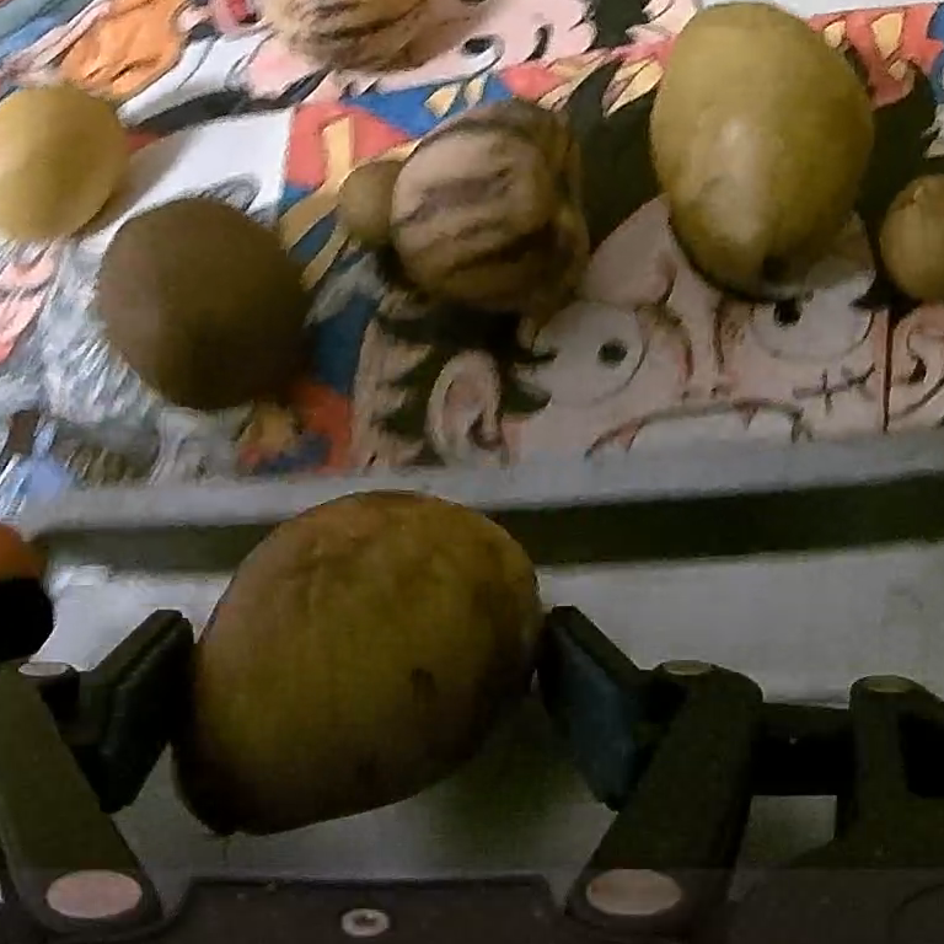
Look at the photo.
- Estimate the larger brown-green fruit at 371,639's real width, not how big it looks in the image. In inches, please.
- Something like 2.0 in.
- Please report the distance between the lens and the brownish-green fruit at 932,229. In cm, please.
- Its depth is about 17.5 cm.
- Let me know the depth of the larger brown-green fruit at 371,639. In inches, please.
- It's roughly 4.5 in from the lens.
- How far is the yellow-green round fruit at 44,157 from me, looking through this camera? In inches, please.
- It's 11.2 in away.
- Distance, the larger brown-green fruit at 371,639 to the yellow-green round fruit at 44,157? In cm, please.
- Around 22.8 cm, point to point.
